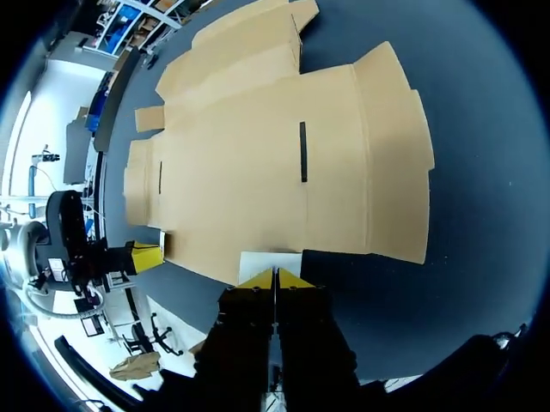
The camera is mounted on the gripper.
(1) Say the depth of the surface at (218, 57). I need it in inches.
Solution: 6.4 in from the camera.
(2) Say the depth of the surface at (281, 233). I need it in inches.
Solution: 5.0 in from the camera.
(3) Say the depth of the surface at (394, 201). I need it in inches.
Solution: 3.7 in from the camera.
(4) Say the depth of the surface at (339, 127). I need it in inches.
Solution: 4.3 in from the camera.
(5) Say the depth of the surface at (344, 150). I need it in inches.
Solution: 4.3 in from the camera.
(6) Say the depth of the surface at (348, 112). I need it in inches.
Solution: 4.2 in from the camera.
